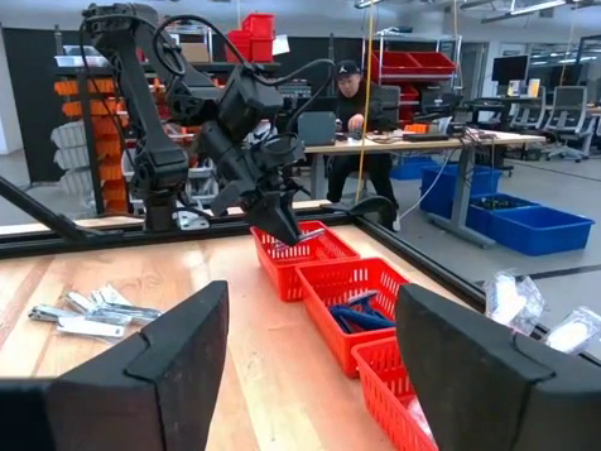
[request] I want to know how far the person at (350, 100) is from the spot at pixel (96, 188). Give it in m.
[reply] approximately 1.69 m
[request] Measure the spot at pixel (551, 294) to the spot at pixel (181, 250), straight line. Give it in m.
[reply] approximately 2.26 m
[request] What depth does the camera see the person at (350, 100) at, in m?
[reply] approximately 2.49 m
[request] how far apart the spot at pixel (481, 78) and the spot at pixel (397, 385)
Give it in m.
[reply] approximately 5.81 m
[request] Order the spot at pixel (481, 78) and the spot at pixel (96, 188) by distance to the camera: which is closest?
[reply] the spot at pixel (96, 188)
